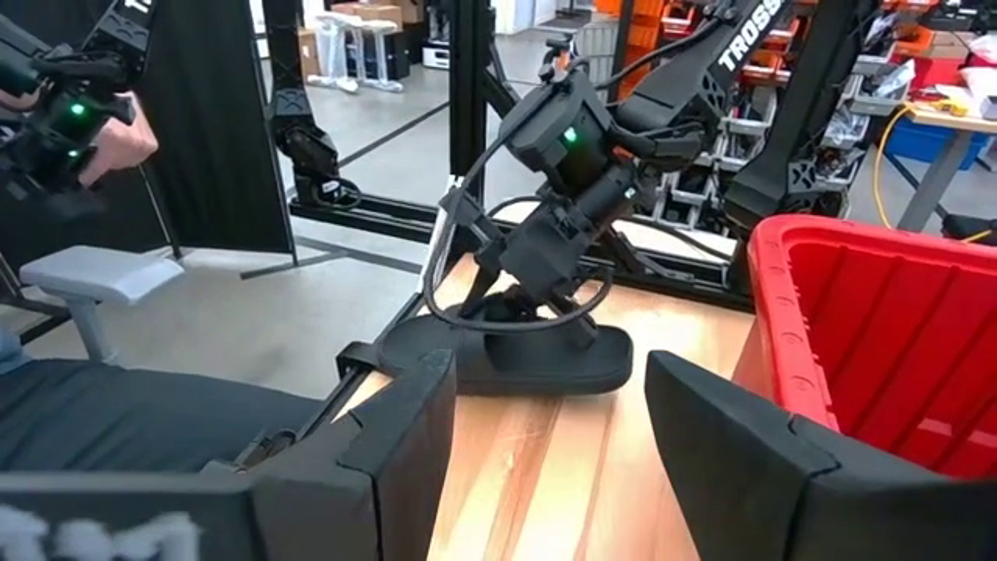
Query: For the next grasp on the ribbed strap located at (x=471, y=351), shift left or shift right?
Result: left
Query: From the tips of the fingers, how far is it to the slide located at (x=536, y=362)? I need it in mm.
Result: 339 millimeters
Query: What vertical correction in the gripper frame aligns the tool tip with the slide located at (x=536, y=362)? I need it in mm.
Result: down: 163 millimeters
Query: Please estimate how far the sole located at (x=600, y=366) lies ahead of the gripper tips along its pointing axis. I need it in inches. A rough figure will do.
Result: 11 inches
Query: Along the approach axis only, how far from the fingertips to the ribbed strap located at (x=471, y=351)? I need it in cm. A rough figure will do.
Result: 30 centimeters
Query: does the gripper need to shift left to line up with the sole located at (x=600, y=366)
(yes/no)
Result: no
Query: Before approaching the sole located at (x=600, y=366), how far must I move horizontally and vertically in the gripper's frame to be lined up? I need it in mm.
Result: right: 75 millimeters and down: 164 millimeters
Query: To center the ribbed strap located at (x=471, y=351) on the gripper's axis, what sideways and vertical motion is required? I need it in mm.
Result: left: 37 millimeters and down: 152 millimeters
